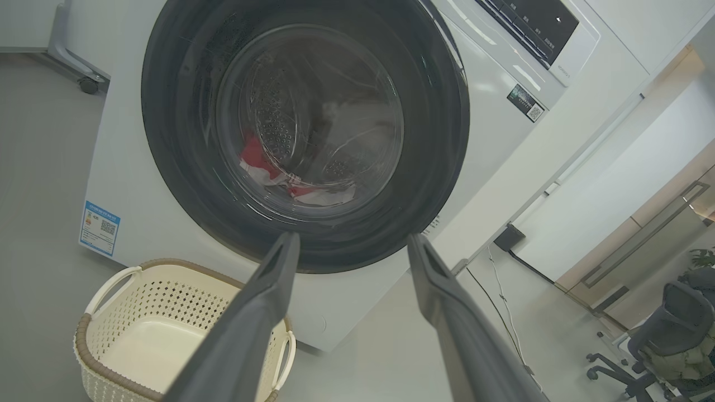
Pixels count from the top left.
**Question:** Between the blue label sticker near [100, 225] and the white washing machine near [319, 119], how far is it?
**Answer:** 46.9 cm

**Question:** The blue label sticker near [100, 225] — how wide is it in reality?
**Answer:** 7.1 cm

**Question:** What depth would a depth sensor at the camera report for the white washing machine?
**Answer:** 49.5 cm

